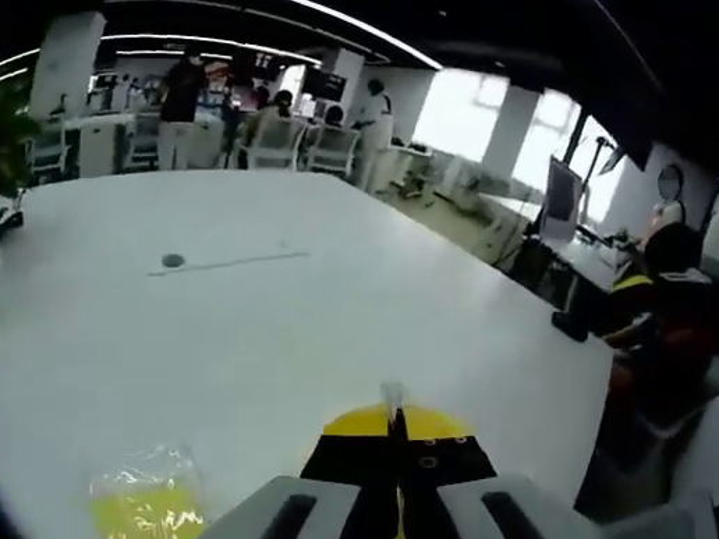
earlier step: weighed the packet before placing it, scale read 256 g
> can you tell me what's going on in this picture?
a gripper is over a big white table with a clear plastic packet with yellow in it at the lower left, in an office-like room with people and desks in the background.
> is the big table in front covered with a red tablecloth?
no, it's bare and white
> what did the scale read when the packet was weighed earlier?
the scale read 256 g.
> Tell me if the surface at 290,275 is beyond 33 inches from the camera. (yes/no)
no
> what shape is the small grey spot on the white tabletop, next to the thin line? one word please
oval
